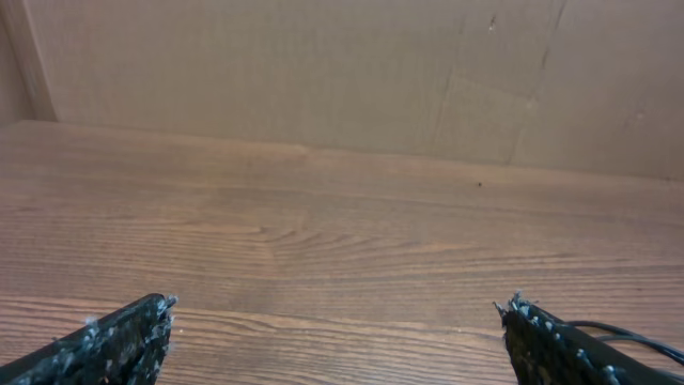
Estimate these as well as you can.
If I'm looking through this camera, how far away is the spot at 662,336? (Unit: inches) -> 12.5in
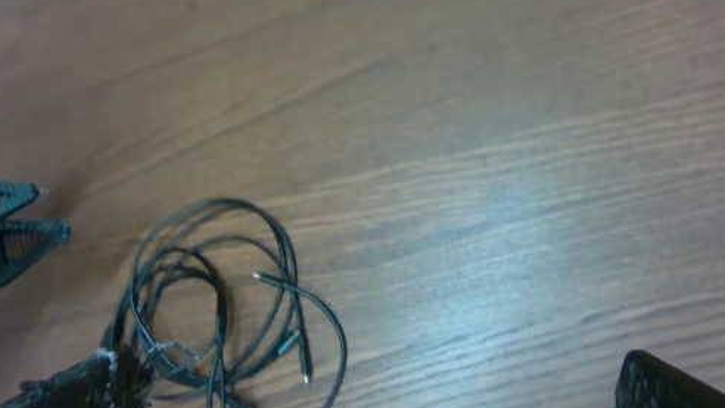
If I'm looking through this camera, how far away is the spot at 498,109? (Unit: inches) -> 17.3in
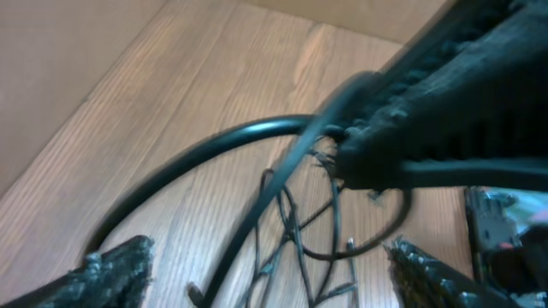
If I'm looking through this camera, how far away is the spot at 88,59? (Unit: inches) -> 20.4in
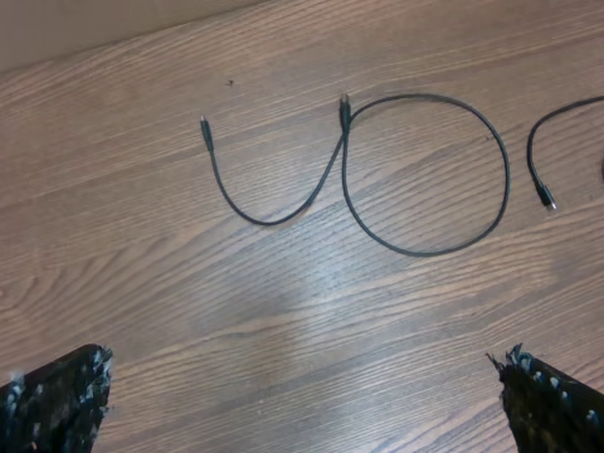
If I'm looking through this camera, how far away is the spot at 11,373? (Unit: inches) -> 17.3in
